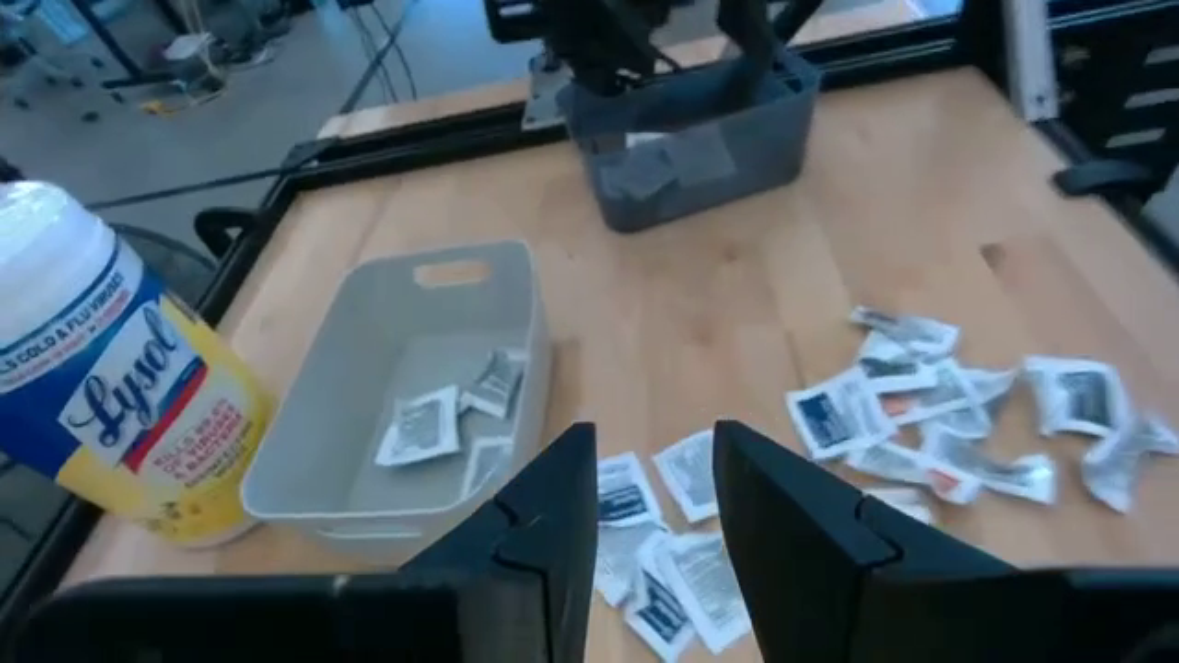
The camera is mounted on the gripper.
If you cut the photo in half but wanted to keep the white packet at (x=837, y=413), which half would you keep, right or left?
a) left
b) right
=> b
Would pulling the white packet at (x=837, y=413) to the left bring it closer to the centre of the photo?
a) yes
b) no
=> a
